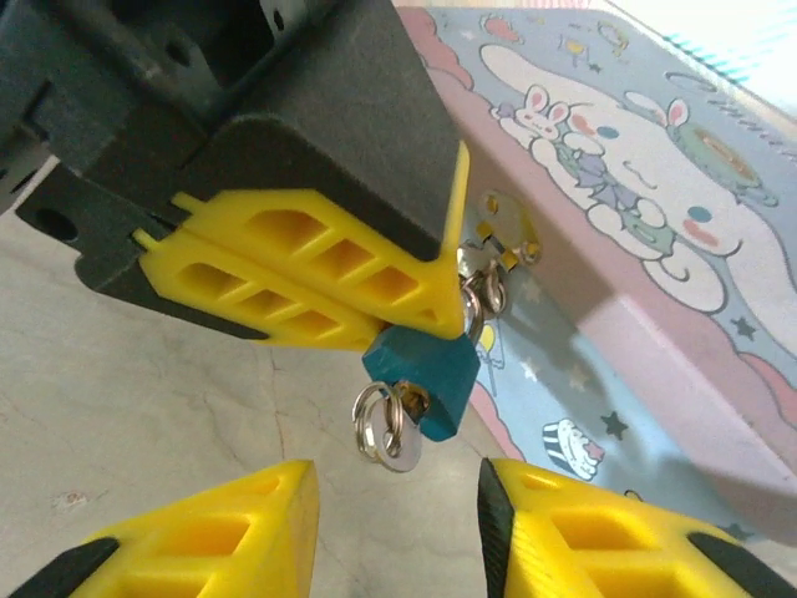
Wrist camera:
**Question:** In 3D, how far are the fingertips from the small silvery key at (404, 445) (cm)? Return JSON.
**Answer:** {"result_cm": 0.8}

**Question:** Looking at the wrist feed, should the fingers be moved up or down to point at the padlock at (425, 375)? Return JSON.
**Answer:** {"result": "up"}

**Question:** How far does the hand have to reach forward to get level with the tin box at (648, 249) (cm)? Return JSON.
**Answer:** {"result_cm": 3.8}

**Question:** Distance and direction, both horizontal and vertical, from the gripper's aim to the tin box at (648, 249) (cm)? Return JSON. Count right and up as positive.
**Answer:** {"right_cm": 5.7, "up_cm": 3.4}

